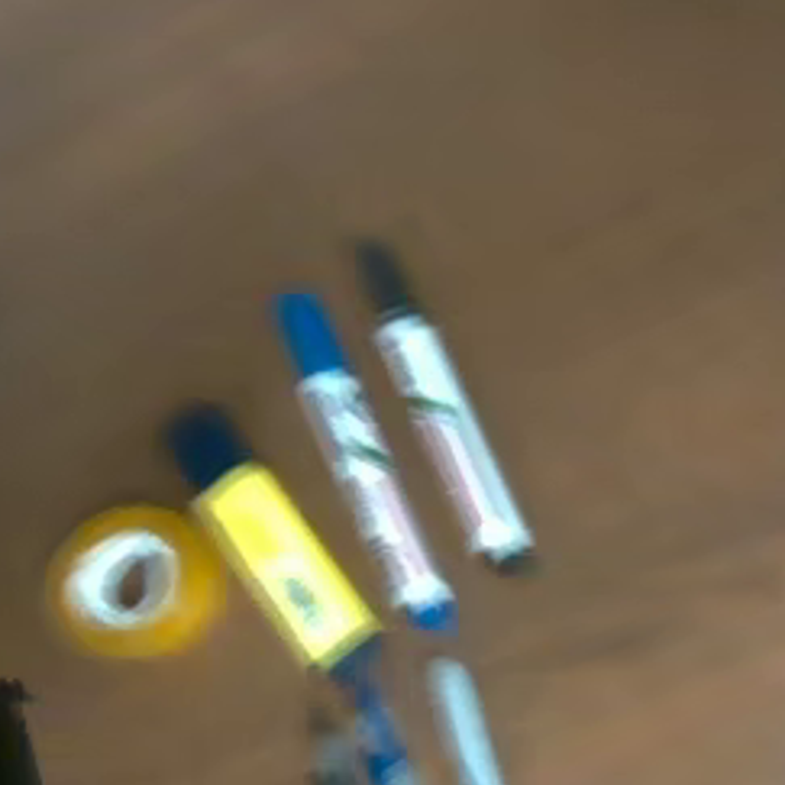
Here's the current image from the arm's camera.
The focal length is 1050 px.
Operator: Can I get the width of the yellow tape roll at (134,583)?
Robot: 6.2 centimetres
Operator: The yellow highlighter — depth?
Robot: 38.2 centimetres
